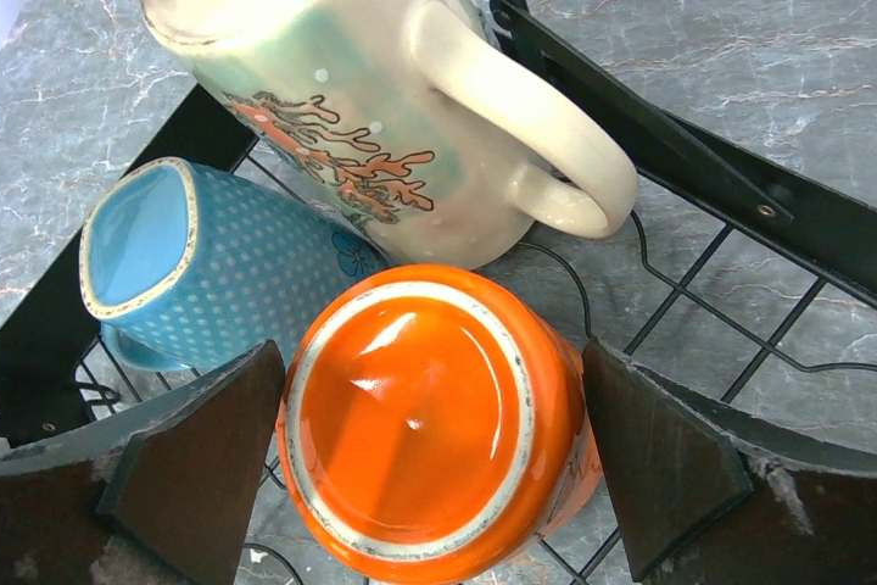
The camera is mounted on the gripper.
[request] To push the big orange cup @ x=437, y=451 closer to the blue dotted cup @ x=214, y=262, which way in the camera image should the gripper shove it, right or left?
[reply] Left
[request] A vertical partition drawn in the image halfway between the big orange cup @ x=437, y=451 and the blue dotted cup @ x=214, y=262 splits the picture in two. Which part holds the blue dotted cup @ x=214, y=262: right or left?
[reply] Left
